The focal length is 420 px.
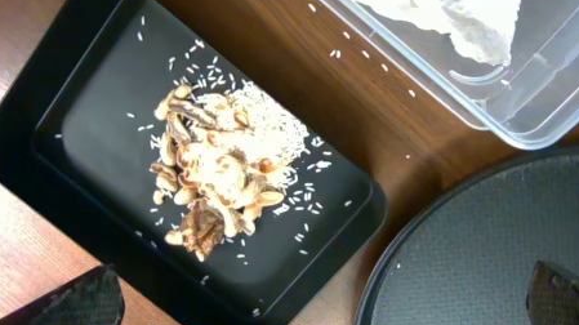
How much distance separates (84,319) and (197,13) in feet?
0.924

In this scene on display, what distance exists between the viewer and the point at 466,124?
12.18 inches

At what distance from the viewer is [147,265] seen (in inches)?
14.41

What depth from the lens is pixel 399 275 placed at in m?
0.341

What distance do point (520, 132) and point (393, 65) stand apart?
0.122 meters

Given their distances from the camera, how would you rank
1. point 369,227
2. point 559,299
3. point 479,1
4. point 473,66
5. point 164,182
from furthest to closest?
1. point 164,182
2. point 369,227
3. point 473,66
4. point 479,1
5. point 559,299

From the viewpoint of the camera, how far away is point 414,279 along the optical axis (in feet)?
1.114

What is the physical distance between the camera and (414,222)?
32.2 centimetres

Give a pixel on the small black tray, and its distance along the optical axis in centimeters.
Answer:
[68,98], 35.7 centimeters

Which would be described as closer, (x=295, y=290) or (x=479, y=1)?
(x=479, y=1)

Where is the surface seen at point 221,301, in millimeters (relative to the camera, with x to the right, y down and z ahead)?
(-58, 120, 377)

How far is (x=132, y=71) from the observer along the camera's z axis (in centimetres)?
34.3

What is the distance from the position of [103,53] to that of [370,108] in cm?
21.7

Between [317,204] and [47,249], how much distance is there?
248 mm

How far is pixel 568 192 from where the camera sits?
0.996 ft

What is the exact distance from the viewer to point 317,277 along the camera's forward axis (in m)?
0.342

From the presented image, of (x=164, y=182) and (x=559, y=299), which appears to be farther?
(x=164, y=182)

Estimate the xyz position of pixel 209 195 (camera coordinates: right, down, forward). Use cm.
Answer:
(-6.4, 2.6, 35.1)
